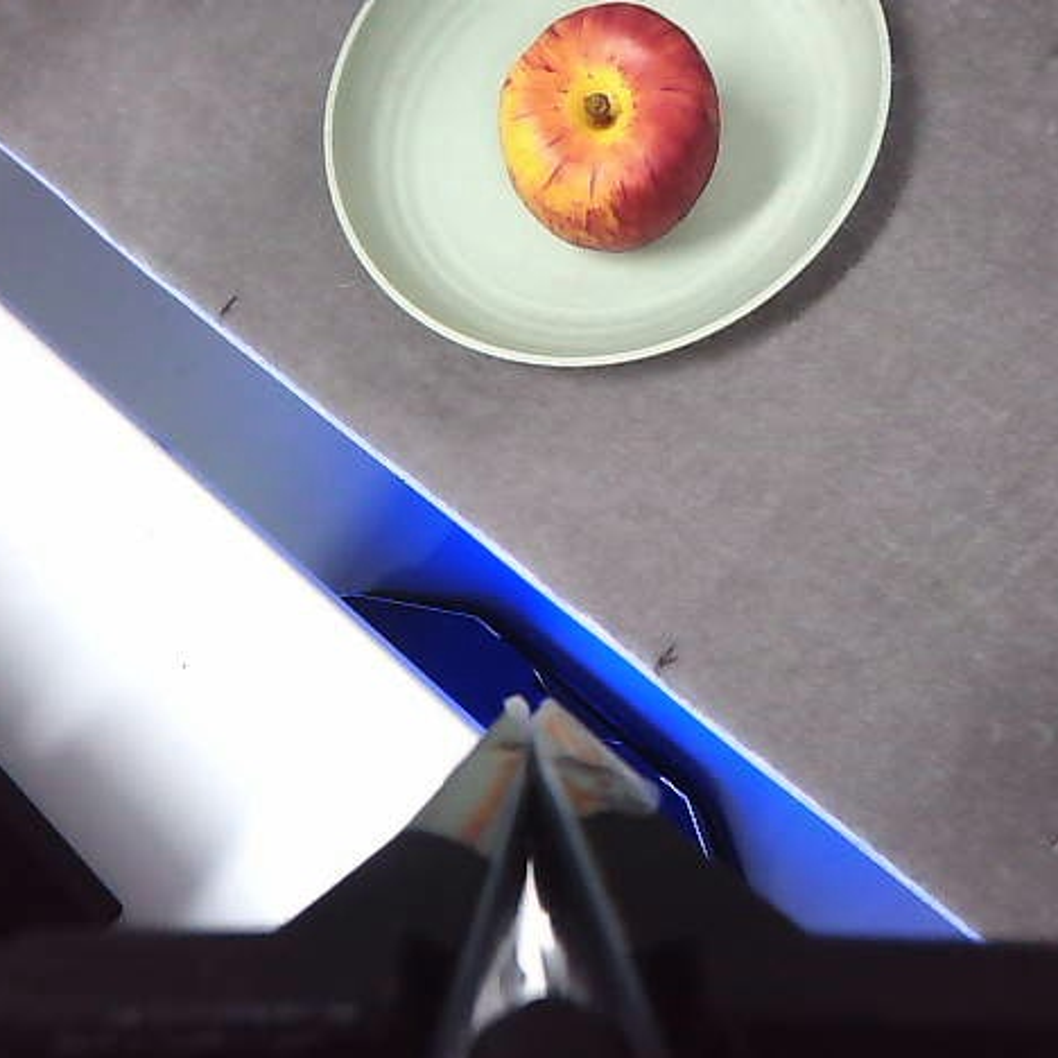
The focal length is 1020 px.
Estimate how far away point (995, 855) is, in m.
0.31
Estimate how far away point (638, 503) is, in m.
0.35
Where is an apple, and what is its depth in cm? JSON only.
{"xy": [609, 123], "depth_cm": 31.7}
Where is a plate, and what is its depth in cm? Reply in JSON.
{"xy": [426, 204], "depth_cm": 39.6}
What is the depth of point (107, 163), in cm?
43.2
